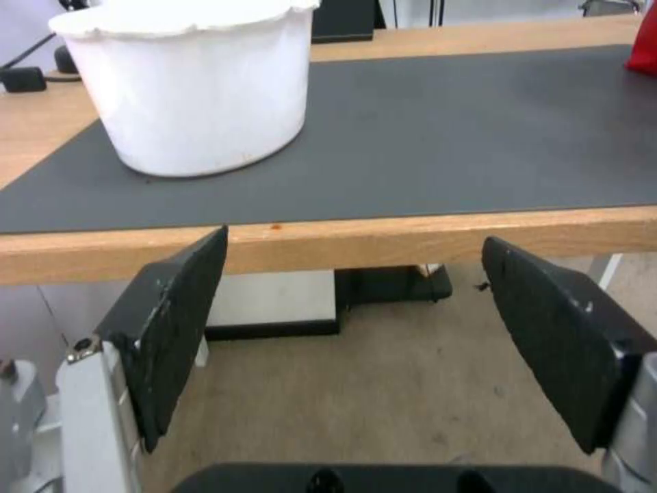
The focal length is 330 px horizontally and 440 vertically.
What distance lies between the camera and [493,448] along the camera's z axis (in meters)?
0.896

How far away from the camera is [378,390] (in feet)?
3.399

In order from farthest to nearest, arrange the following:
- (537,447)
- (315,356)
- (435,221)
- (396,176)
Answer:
(315,356)
(537,447)
(396,176)
(435,221)

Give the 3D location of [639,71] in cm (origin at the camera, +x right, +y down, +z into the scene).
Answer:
(43.5, -18.3, 45.7)

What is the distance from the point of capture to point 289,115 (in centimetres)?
31.9

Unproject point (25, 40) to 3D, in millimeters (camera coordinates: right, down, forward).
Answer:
(-690, -355, 760)

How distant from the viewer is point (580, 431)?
82mm

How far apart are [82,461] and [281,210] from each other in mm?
203

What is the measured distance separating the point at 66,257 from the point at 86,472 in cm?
23.4

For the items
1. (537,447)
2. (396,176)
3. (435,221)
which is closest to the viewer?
(435,221)

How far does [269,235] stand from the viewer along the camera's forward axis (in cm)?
24.1

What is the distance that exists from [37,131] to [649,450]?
545mm

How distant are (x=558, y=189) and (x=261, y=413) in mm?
931

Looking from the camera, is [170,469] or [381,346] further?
[381,346]

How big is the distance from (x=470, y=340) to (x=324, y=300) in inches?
20.34

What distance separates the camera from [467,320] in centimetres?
121.0

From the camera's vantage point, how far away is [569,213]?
24.5cm

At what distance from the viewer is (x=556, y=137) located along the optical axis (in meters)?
0.325

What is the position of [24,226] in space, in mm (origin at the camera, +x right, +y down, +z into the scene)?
(-231, -12, 253)

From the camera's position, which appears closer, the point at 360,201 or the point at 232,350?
the point at 360,201

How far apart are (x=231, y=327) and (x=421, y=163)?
3.340ft

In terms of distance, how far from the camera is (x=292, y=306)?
3.837ft

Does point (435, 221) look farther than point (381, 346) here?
No
